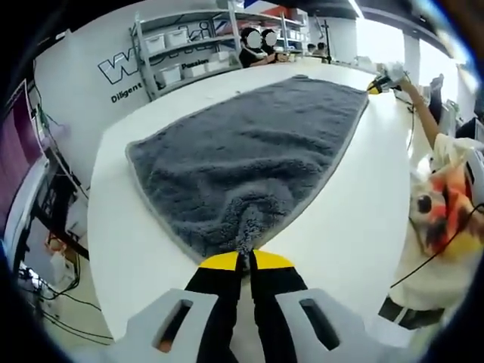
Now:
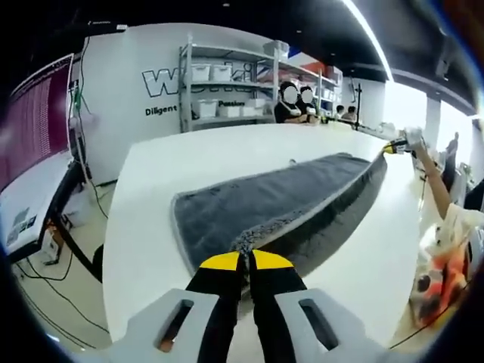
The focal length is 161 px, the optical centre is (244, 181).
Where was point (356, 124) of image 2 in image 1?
[328, 58]
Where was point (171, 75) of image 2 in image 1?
[127, 56]
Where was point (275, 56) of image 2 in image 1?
[230, 8]
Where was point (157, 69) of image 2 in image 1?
[112, 57]
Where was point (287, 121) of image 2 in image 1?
[254, 64]
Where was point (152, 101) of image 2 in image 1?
[115, 87]
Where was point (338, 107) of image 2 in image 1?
[308, 45]
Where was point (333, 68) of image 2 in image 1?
[297, 10]
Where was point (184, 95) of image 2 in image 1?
[145, 70]
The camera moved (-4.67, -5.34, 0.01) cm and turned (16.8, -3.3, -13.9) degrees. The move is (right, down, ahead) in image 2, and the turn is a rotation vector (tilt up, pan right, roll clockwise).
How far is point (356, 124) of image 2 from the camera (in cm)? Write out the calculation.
Same point in image 1: (328, 58)
Lens distortion: too large to triangulate
Depth by eye ≈ 181.2 cm
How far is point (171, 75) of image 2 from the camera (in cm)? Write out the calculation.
Same point in image 1: (127, 56)
Lens distortion: too large to triangulate
Depth by eye ≈ 191.6 cm
